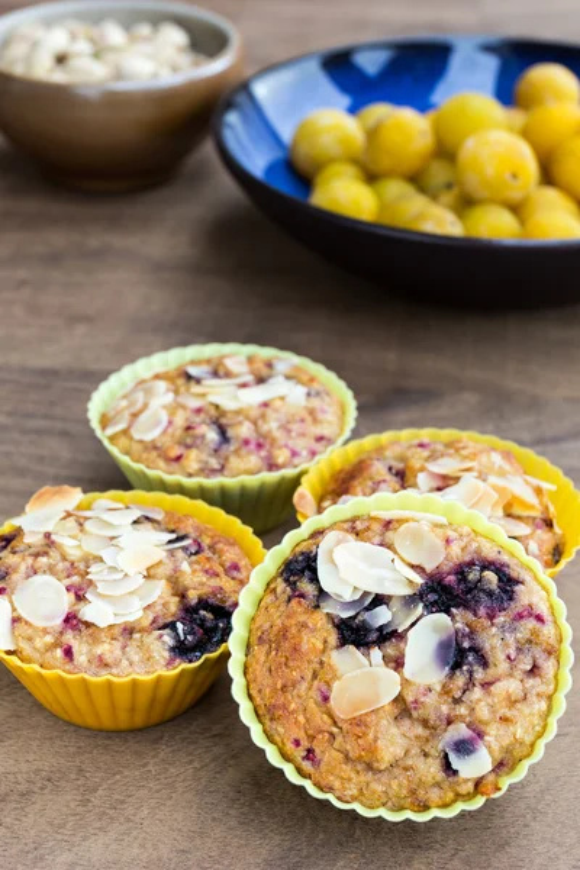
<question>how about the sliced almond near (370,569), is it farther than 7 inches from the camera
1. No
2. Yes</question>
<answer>2</answer>
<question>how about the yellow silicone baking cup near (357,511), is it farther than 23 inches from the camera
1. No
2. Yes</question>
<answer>1</answer>
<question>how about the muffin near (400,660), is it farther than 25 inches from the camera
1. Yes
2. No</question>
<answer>2</answer>
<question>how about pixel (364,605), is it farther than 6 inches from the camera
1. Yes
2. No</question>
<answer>1</answer>
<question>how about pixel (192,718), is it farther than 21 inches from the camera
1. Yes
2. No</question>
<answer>2</answer>
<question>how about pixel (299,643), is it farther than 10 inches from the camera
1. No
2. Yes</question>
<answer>2</answer>
